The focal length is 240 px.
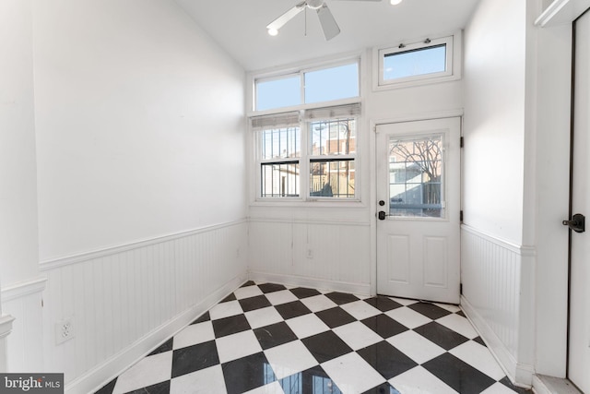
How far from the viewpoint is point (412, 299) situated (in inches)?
109

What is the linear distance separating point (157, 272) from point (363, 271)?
2191mm

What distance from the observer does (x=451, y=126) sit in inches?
102

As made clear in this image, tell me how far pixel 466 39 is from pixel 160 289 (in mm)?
3759

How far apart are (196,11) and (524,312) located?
3.52 metres

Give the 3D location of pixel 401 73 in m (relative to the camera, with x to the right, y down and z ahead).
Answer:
(1.22, -1.42, 2.79)

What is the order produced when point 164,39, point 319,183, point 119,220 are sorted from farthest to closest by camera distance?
1. point 319,183
2. point 164,39
3. point 119,220

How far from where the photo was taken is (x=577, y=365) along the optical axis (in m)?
1.42

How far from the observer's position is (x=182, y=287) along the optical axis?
2279 mm

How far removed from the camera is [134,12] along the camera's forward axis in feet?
5.98

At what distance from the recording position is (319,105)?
9.87 ft

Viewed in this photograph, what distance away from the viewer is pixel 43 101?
1.31 meters

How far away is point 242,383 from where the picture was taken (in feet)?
5.17

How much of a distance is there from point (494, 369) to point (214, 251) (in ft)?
8.49

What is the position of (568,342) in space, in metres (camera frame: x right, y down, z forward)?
(1.68, 0.89, 1.49)

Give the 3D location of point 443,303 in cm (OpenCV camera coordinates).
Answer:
(164, 117, 267)

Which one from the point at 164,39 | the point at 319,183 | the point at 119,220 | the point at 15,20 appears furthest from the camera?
the point at 319,183

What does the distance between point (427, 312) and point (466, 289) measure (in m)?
0.46

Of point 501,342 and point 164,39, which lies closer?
point 501,342

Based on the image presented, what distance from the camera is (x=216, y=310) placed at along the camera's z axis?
257 centimetres

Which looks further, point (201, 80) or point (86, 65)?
point (201, 80)

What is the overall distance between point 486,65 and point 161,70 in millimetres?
2730

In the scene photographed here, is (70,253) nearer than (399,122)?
Yes
